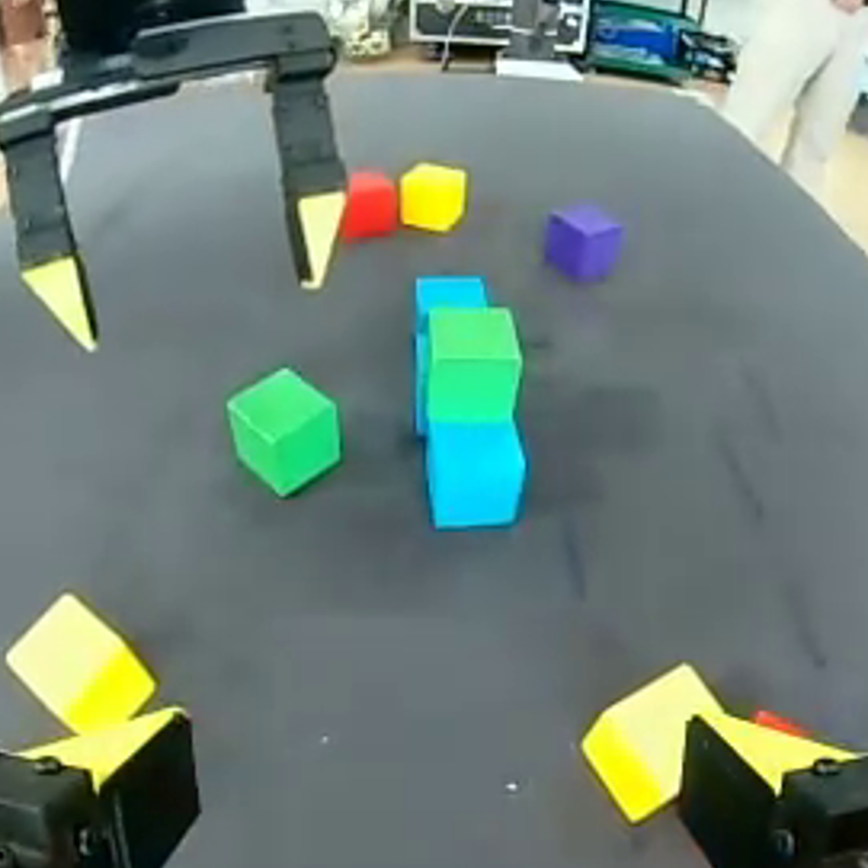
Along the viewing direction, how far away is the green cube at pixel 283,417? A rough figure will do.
24 centimetres
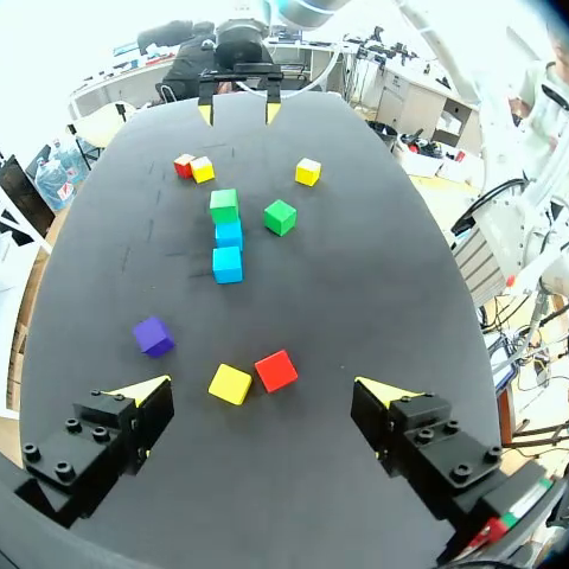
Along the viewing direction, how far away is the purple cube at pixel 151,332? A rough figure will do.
24 centimetres
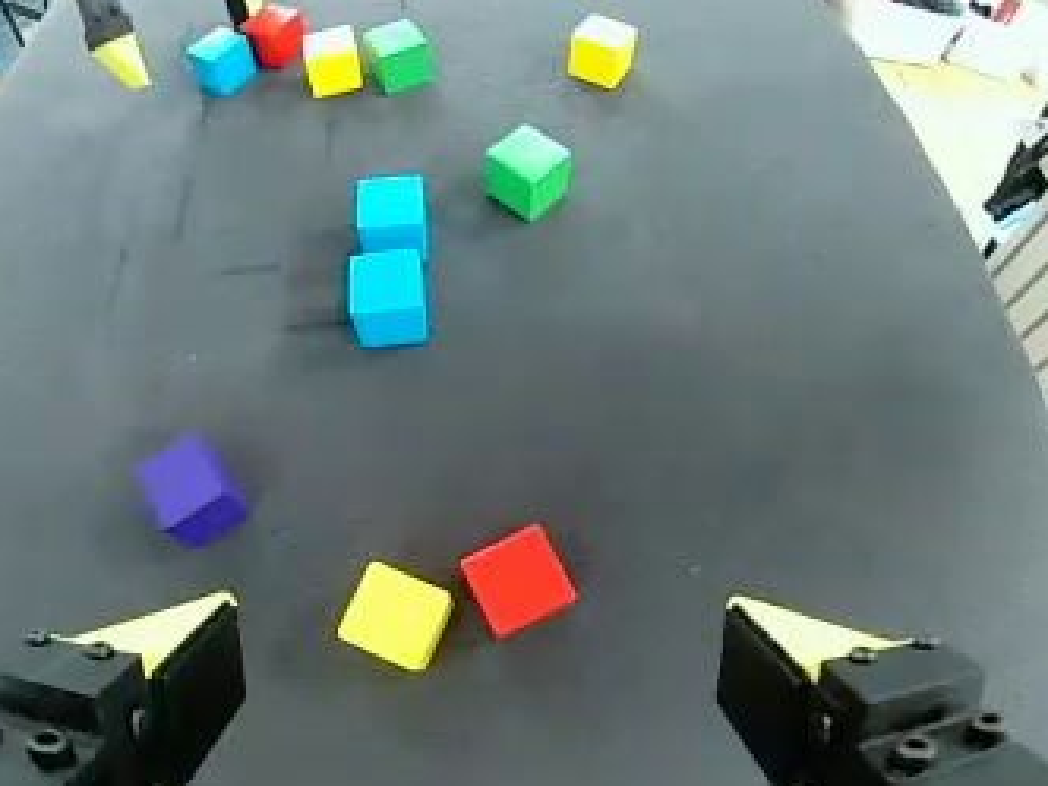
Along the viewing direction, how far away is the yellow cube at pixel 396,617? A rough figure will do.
21 centimetres
